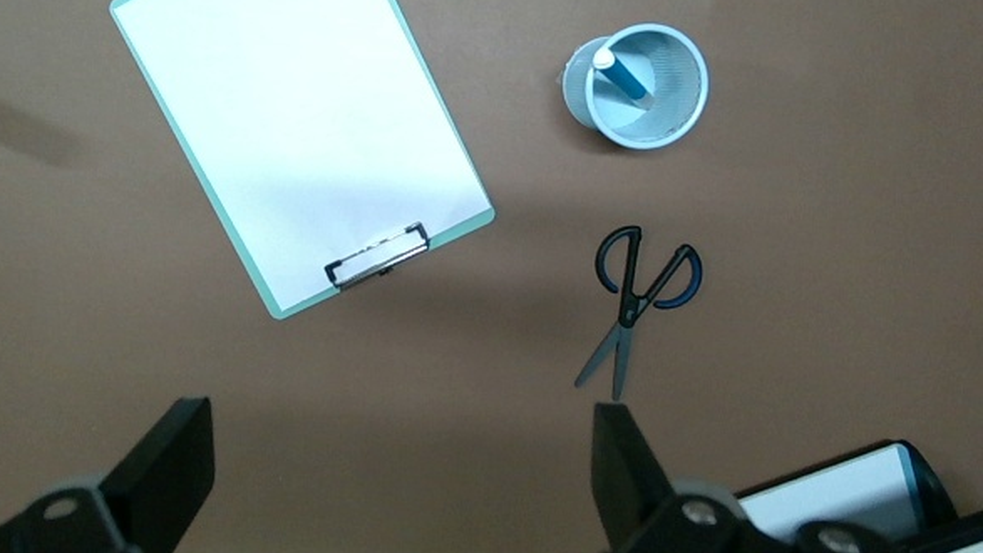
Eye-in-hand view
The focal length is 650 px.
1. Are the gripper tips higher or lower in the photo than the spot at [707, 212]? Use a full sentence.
The gripper tips are lower in the photo.
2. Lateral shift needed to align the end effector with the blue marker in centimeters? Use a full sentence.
The left-right offset of the blue marker with respect to the end effector is 11.9 cm right.
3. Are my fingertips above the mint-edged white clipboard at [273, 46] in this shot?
No.
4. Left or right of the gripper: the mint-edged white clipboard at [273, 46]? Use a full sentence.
The mint-edged white clipboard lies to the gripper's left.
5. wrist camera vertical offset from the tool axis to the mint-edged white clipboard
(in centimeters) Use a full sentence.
Looking through the wrist camera, the vertical separation between the gripper's forward line and the mint-edged white clipboard is 13.0 cm up.
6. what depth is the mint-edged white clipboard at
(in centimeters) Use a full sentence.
Looking through the camera, the mint-edged white clipboard is about 55.1 cm away.
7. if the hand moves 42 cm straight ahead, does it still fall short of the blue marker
no
